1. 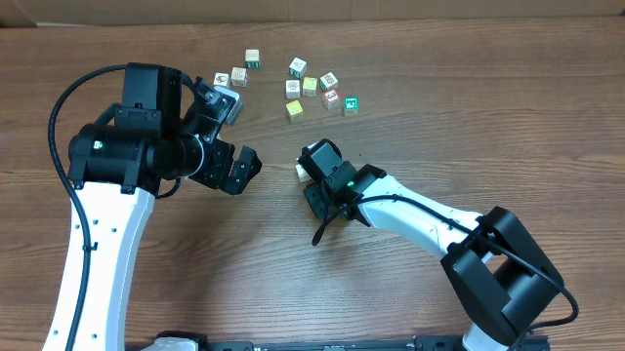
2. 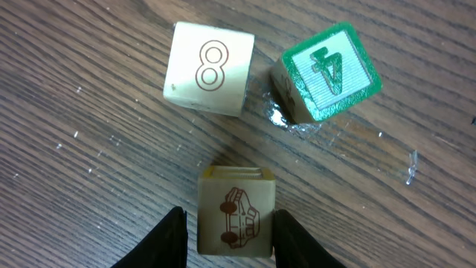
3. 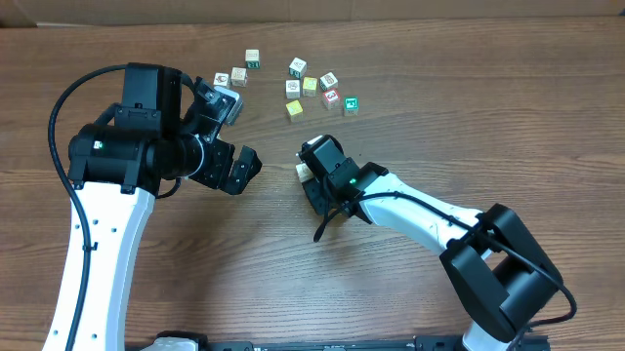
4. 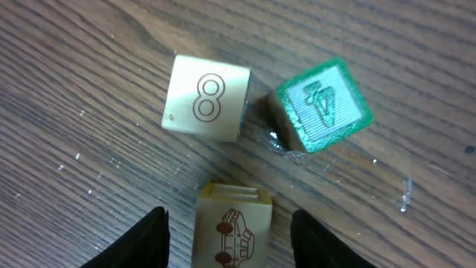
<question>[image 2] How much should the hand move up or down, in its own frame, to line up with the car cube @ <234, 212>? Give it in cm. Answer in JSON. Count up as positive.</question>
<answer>{"up_cm": 1.0}</answer>
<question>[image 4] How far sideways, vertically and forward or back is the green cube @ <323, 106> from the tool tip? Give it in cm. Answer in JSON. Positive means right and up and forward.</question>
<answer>{"right_cm": 3.4, "up_cm": 4.2, "forward_cm": 1.7}</answer>
